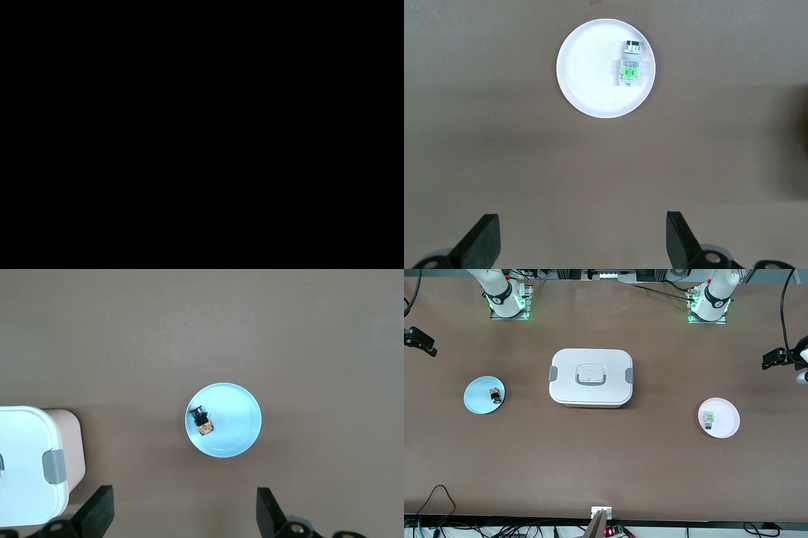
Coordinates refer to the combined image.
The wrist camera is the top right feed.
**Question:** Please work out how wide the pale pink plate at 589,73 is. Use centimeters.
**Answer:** I'd put it at 18.8cm.

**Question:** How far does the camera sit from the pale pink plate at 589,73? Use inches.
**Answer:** Roughly 21.4in from the viewpoint.

